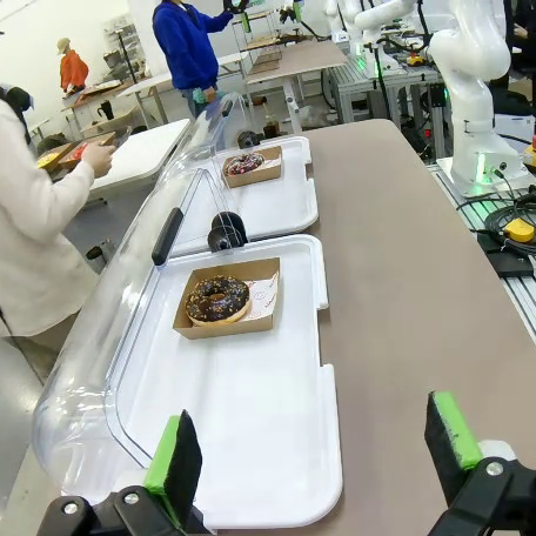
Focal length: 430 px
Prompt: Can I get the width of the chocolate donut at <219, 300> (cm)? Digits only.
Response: 9.1

